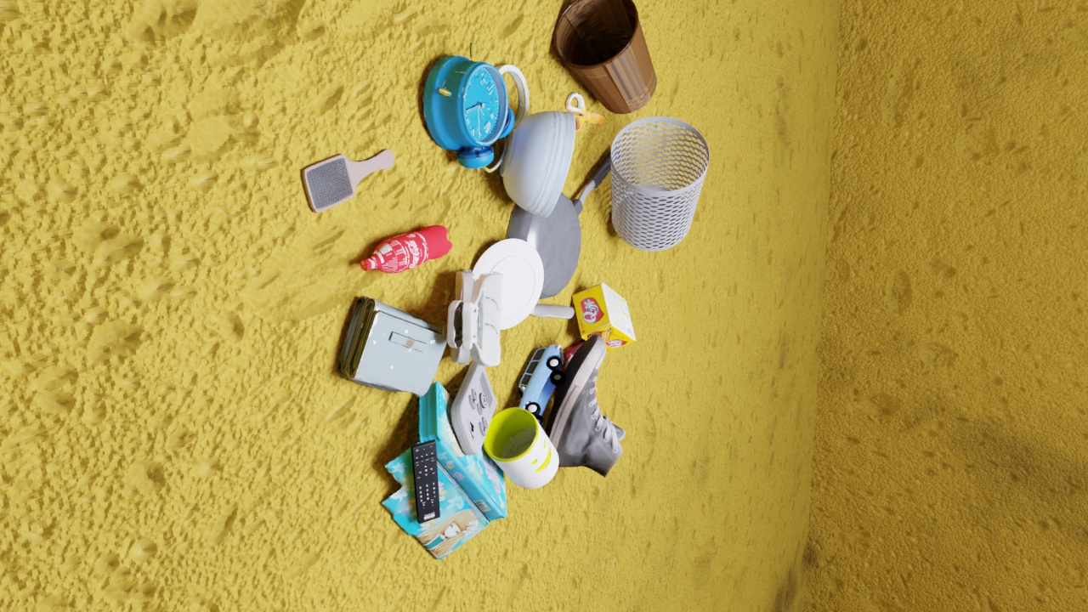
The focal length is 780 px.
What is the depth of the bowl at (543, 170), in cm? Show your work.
Edges: (560, 111), (530, 213)
Actual span parallel to the image plane ≈ 14.8 cm
Span in pixels = √((560 - 530)² + (213 - 111)²) = 106 px
Depth = focal length · actual span / span in pixels = 780 · 14.8 / 106 = 108.9 cm
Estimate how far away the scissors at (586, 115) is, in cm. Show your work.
Edges: (567, 97), (604, 122)
Actual span parallel to the image plane ≈ 7.5 cm
Span in pixels = √((604 - 567)² + (122 - 97)²) = 45 px
Depth = focal length · actual span / span in pixels = 780 · 7.5 / 45 = 130.0 cm
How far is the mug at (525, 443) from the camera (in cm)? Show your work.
Edges: (495, 414), (549, 481)
Actual span parallel to the image plane ≈ 12.4 cm
Span in pixels = √((549 - 495)² + (481 - 414)²) = 86 px
Depth = focal length · actual span / span in pixels = 780 · 12.4 / 86 = 112.5 cm
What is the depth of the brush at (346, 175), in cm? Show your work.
Edges: (305, 192), (394, 157)
Actual span parallel to the image plane ≈ 10.6 cm
Span in pixels = √((394 - 305)² + (192 - 157)²) = 96 px
Depth = focal length · actual span / span in pixels = 780 · 10.6 / 96 = 86.1 cm
